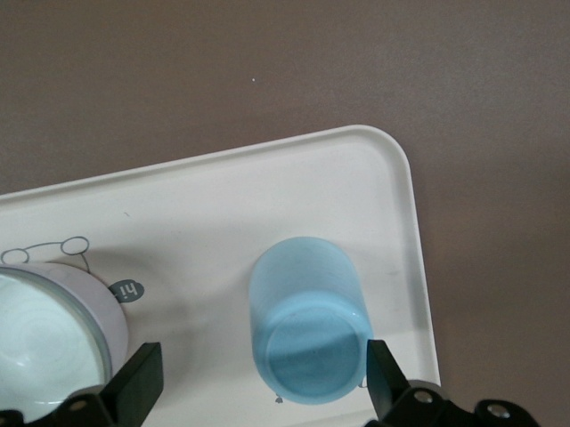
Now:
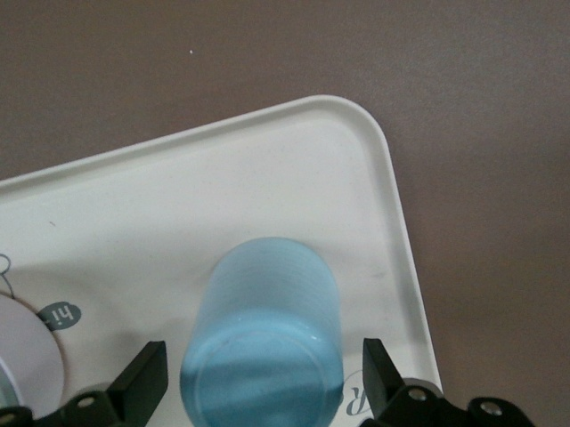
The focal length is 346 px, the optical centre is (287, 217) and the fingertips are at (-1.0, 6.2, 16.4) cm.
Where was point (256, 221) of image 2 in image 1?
[296, 223]
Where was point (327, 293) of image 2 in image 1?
[356, 283]
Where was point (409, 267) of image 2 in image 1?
[419, 268]
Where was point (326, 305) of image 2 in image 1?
[358, 292]
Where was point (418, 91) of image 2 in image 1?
[436, 124]
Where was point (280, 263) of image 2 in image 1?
[320, 258]
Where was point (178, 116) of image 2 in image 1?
[237, 133]
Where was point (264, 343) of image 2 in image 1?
[321, 316]
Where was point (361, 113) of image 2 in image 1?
[390, 141]
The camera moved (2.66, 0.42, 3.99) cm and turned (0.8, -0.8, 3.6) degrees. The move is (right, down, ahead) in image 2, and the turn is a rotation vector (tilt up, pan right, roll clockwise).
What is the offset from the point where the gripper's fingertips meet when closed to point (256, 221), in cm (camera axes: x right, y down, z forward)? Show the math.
Same point in image 1: (296, 223)
Lens distortion: small
Without the rotation = (296, 223) rotated by (-0.8, 0.8, -3.6) degrees = (301, 227)
Parallax in x = 301 - 256 = 45 px
Pixels from centre = 301 - 287 = 14 px
Depth = (focal length * move right - pixels from centre * move ahead) / parallax = (346 * 2.66 - 14 * 3.99) / 45 = (920.36 - 55.86) / 45 = 864.5 / 45 = 19.2 cm
Right of the camera = (x - centre x) * depth / focal length = (256 - 287) * 19.2 / 346 = -1.7 cm
Down from the camera = (y - centre y) * depth / focal length = (221 - 217) * 19.2 / 346 = 0.2 cm
Offset = (right, down, depth) - fingertips = (-1.7, 0.2, 19.2) - (-1.0, 6.2, 16.4) = (-0.7, -6.0, 2.8) cm
Between the fingers? no
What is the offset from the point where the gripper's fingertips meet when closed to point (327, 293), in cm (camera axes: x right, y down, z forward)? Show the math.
Same point in image 1: (356, 283)
Lens distortion: small
Without the rotation = (356, 283) rotated by (-0.8, 0.8, -3.6) degrees = (365, 284)
Parallax in x = 365 - 327 = 38 px
Pixels from centre = 365 - 287 = 78 px
Depth = (focal length * move right - pixels from centre * move ahead) / parallax = (346 * 2.66 - 78 * 3.99) / 38 = (920.36 - 311.22) / 38 = 609.14 / 38 = 16.0 cm
Right of the camera = (x - centre x) * depth / focal length = (327 - 287) * 16.0 / 346 = 1.8 cm
Down from the camera = (y - centre y) * depth / focal length = (293 - 217) * 16.0 / 346 = 3.5 cm
Offset = (right, down, depth) - fingertips = (1.8, 3.5, 16.0) - (-1.0, 6.2, 16.4) = (2.8, -2.7, -0.4) cm
Between the fingers? no
